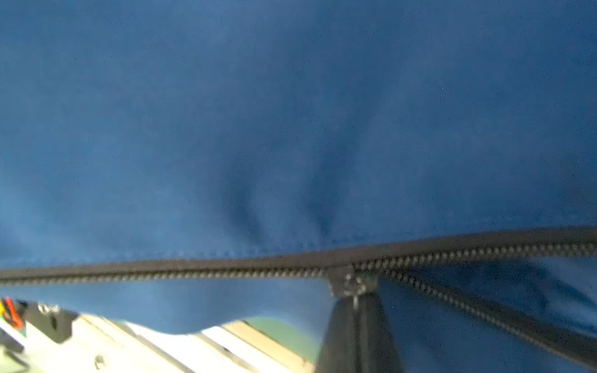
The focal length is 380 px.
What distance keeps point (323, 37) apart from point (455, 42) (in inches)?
1.12

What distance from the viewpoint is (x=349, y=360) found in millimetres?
79

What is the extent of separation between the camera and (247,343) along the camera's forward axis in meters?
0.234

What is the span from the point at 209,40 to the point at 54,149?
0.125 feet

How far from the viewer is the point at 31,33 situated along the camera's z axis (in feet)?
0.266

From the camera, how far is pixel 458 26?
72 millimetres

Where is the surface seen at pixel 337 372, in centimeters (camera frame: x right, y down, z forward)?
(0.8, 3.1, 7.7)

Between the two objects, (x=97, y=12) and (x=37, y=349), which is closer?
(x=97, y=12)

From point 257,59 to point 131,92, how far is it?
0.087ft

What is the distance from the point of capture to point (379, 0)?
2.88 inches

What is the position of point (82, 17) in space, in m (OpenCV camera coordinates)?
(-0.044, -0.033, 0.080)

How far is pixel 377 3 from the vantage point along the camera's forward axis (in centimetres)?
7.3

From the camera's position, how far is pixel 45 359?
1.126 feet

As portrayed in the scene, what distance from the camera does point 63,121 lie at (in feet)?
0.273

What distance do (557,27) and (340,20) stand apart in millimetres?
45

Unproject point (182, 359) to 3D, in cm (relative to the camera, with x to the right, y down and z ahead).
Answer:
(-6.7, 9.4, 26.6)

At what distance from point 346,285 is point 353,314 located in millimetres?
16

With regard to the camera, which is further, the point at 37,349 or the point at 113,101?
the point at 37,349

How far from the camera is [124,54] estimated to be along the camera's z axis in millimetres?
80
